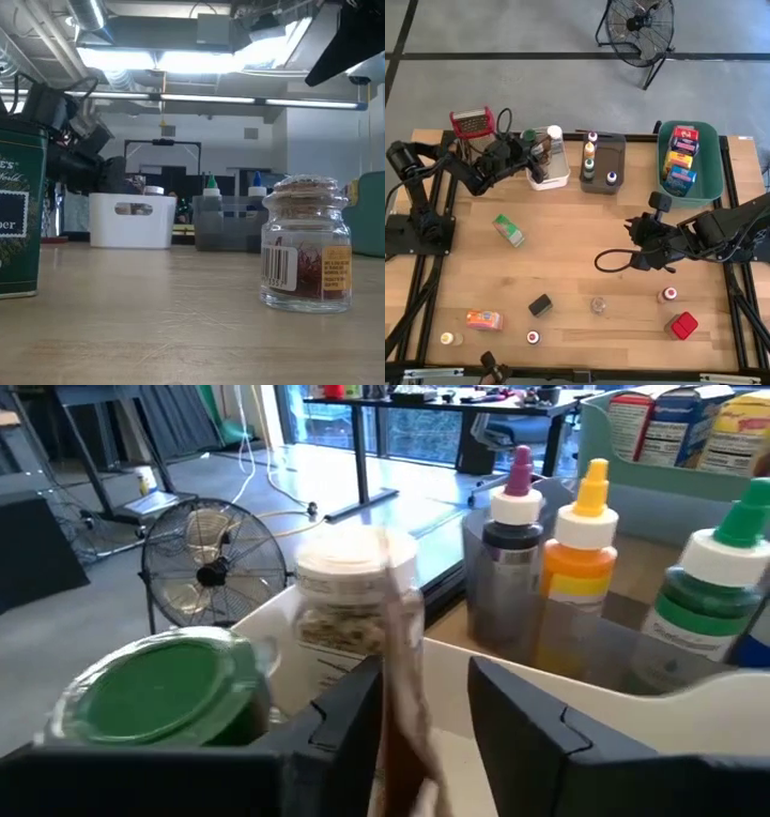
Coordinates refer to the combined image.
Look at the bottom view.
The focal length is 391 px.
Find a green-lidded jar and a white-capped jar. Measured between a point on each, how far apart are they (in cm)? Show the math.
Green-lidded jar: pixel (163, 684), depth ~ 8.4 cm
White-capped jar: pixel (350, 601), depth ~ 12.8 cm
Gap across the image ~ 4.1 cm
Depth gap = 12.8 - 8.4 = 4.4 cm
Straight-line distance = sqrt(gap across the image**2 + depth gap**2) = sqrt(4.1**2 + 4.4**2) = 6.0 cm
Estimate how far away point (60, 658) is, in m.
1.58
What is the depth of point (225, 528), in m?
1.43
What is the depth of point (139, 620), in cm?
177.9
